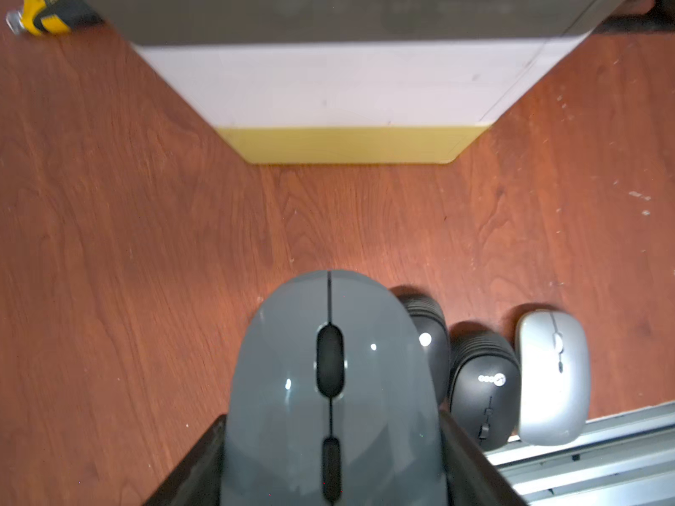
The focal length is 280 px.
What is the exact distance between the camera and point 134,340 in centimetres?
26.9

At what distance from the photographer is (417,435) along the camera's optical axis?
7.1cm

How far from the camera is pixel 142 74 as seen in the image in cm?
27.2

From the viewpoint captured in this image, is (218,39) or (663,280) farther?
(663,280)

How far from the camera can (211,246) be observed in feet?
0.876

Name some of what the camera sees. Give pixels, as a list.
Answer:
- dark grey mouse [330, 373]

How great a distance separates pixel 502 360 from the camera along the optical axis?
0.225 meters

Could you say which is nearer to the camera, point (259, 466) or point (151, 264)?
point (259, 466)

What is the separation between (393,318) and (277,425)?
0.133ft

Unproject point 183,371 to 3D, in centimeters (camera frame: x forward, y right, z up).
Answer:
(26.7, -14.8, -10.7)

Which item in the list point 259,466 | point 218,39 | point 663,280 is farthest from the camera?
point 663,280

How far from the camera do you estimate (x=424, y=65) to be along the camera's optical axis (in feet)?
0.411

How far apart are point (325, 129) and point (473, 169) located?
0.150 metres

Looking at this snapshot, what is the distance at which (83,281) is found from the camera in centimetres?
27.1

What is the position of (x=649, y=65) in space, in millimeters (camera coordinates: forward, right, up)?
(257, 274, 154)

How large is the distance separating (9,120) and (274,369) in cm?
39.5

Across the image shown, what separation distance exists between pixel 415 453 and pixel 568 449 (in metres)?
0.302

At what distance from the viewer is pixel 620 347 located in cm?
25.4
